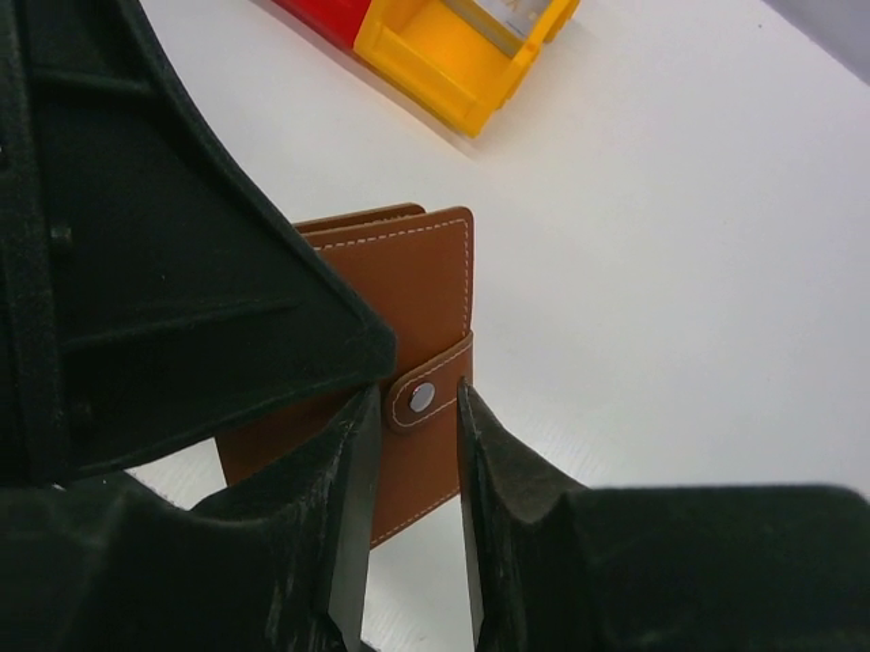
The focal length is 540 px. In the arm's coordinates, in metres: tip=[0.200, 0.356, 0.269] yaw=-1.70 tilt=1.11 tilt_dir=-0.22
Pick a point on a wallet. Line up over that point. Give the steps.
Wallet: pixel (405, 257)
Where the gripper would land: (413, 401)
Gap right in the picture ≈ -0.005 m
Gap up in the picture ≈ 0.037 m
Picture right, in the arm's axes = (cos(yaw), sin(yaw)) = (cos(-1.70), sin(-1.70)) = (-0.129, -0.992)
Picture up, in the arm's axes = (-sin(yaw), cos(yaw)) = (0.992, -0.129)
Move = gap right × picture right + gap up × picture up = -0.005 × (-0.129, -0.992) + 0.037 × (0.992, -0.129) = (0.037, 0.000) m
Goal = tip + move = (0.200, 0.356) + (0.037, 0.000) = (0.237, 0.356) m
Distance to move = √(0.037² + 0.000²) = 0.037 m
Already lined up (within 0.02 m)? 0.037 ≥ 0.02, so no
